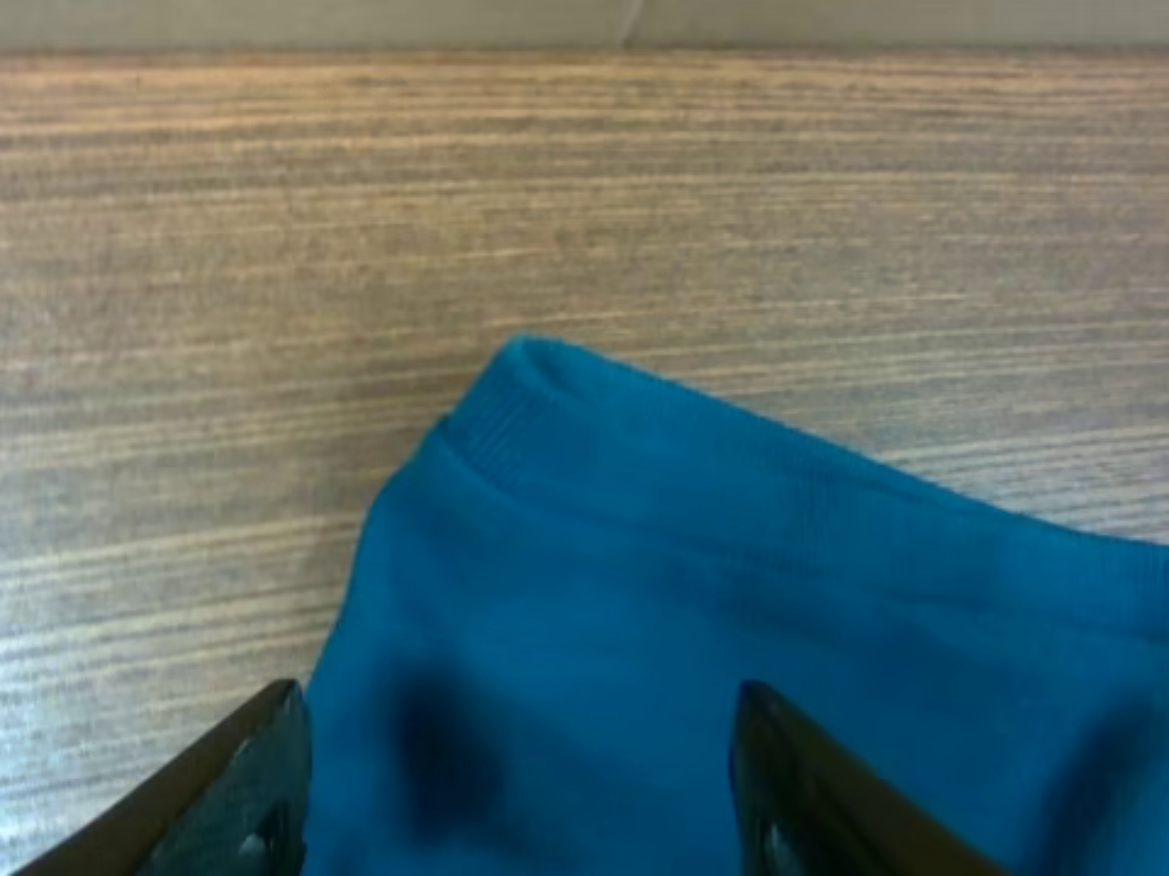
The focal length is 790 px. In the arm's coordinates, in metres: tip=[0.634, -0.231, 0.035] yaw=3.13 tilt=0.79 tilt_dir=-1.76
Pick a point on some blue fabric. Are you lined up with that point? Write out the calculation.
Blue fabric: pixel (631, 548)
Going straight down, the gripper lands at: (482, 715)
Error right in the picture ≈ 0.026 m
Error up in the picture ≈ 0.028 m
Picture right, in the arm's axes = (cos(yaw), sin(yaw)) = (cos(3.13), sin(3.13)) = (-1.000, 0.012)
Picture up, in the arm's axes = (-sin(yaw), cos(yaw)) = (-0.012, -1.000)
Move = error right · picture right + error up · picture up = 0.026 · (-1.000, 0.012) + 0.028 · (-0.012, -1.000) = (-0.026, -0.028) m
Goal = tip + move = (0.634, -0.231) + (-0.026, -0.028) = (0.608, -0.259) m
Distance to move = √((-0.026)² + (-0.028)²) = 0.038 m
Lined up (within 0.02 m)? 0.038 ≥ 0.02, so no
